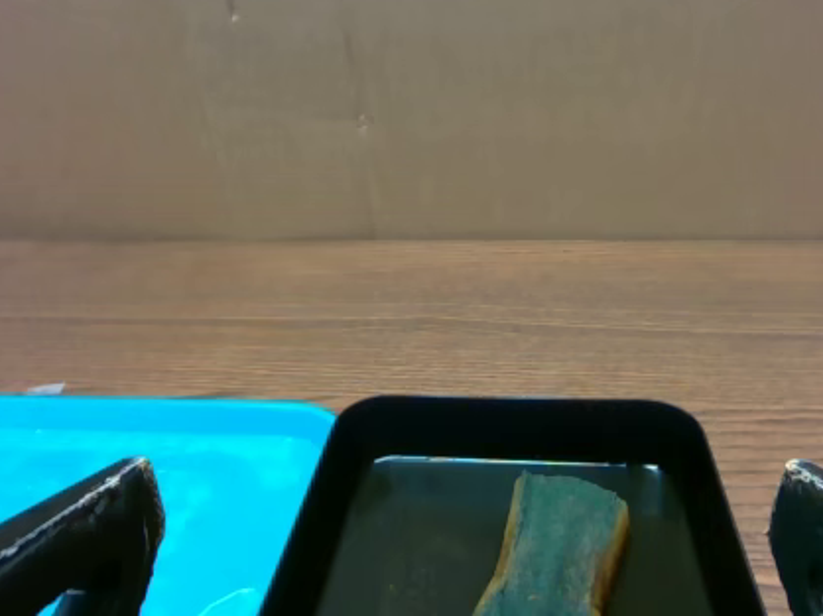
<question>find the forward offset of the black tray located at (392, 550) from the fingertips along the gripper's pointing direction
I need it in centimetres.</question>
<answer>14.8 cm</answer>
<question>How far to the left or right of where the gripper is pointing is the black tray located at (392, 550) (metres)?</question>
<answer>left 0.035 m</answer>
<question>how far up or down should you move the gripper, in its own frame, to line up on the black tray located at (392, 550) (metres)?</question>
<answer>down 0.183 m</answer>
